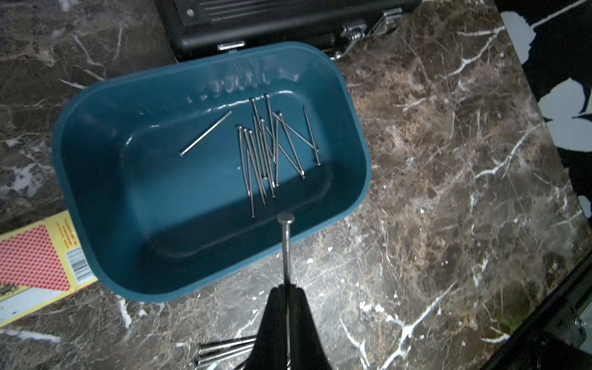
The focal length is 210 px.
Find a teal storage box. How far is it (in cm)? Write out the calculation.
Pixel: (95, 178)
Edges: (71, 215), (355, 109)
Size in the image = sqrt((355 - 71)**2 + (215 - 109)**2) = 303 px
Real size ~ 24.9 cm
Depth = focal length * real size / size in the image = 210 * 24.9 / 303 = 17.3 cm
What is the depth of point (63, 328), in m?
0.190
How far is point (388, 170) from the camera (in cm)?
28.9
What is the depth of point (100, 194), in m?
0.183
